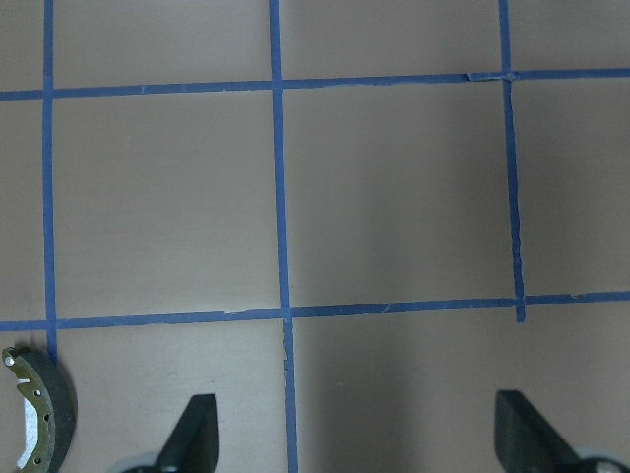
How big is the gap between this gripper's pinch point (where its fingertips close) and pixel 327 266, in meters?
0.316

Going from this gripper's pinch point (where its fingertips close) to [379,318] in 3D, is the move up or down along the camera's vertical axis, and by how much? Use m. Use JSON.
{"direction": "down", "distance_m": 0.026}

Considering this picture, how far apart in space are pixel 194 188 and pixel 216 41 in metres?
0.158

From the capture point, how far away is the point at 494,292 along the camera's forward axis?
475 millimetres

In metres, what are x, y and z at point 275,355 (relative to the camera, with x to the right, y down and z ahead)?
(-0.044, 0.120, 0.469)

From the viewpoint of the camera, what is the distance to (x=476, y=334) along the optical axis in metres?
0.473

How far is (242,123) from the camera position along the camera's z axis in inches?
18.94

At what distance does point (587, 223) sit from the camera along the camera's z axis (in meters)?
0.480

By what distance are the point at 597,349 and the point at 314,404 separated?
0.299 metres

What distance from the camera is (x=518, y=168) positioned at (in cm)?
48.2

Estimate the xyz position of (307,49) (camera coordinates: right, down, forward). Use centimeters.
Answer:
(-1.1, -20.1, 48.6)

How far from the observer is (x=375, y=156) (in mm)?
481

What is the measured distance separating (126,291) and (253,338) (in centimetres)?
14.0

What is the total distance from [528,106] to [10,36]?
1.822 ft

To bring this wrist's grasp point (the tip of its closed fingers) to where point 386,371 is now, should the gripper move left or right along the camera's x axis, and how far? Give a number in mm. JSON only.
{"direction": "right", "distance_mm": 58}

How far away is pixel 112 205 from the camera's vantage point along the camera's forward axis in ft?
1.557

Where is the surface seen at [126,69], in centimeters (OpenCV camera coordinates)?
(-20.2, -17.8, 48.2)

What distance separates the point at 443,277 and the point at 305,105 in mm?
231

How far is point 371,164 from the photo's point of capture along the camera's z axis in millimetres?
481

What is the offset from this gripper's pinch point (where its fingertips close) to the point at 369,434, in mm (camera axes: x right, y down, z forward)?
(41, 142, 306)

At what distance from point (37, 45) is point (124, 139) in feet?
0.452

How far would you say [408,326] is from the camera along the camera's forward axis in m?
0.472
